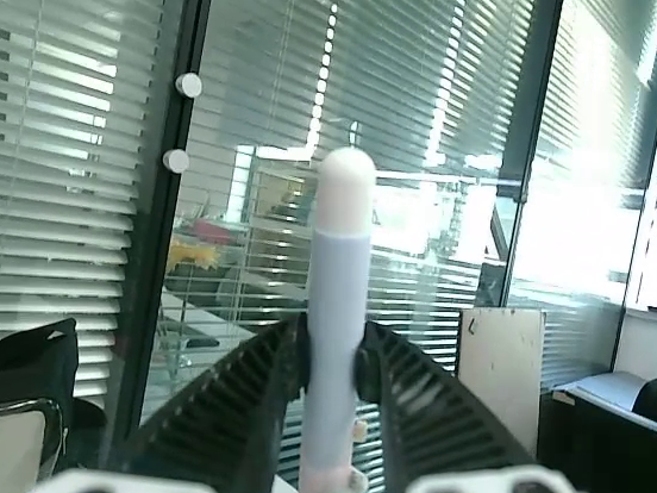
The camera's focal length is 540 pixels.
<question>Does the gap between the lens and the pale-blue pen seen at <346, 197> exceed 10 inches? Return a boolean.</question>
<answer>false</answer>
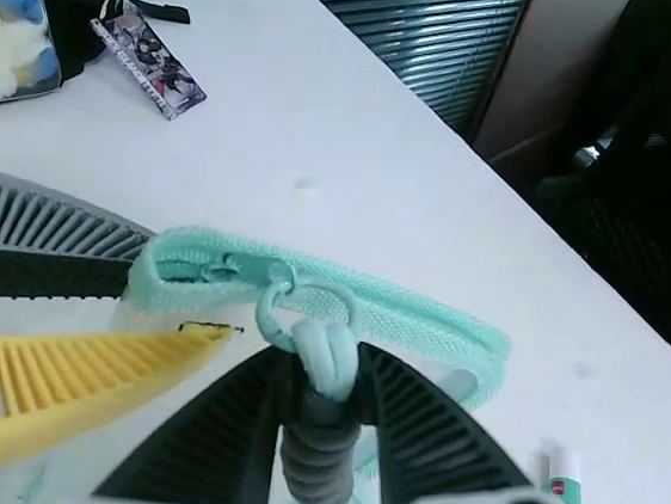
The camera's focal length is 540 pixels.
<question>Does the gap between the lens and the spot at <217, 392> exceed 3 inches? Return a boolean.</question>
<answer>true</answer>
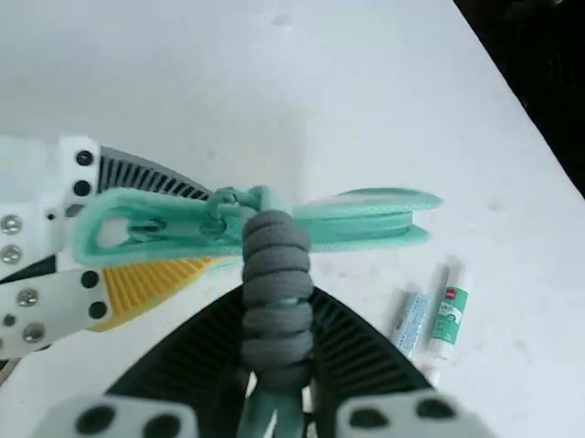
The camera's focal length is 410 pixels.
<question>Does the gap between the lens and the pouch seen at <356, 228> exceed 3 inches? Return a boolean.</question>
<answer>true</answer>
